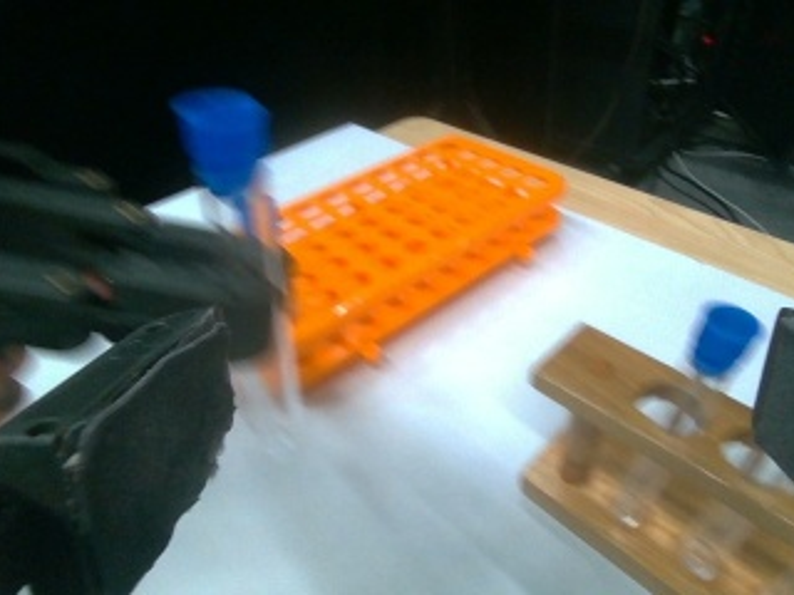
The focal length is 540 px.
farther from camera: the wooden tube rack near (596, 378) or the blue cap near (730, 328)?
the wooden tube rack
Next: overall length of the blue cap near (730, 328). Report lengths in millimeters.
approx. 21 millimeters
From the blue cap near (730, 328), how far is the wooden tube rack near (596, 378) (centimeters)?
approx. 5.1 centimeters
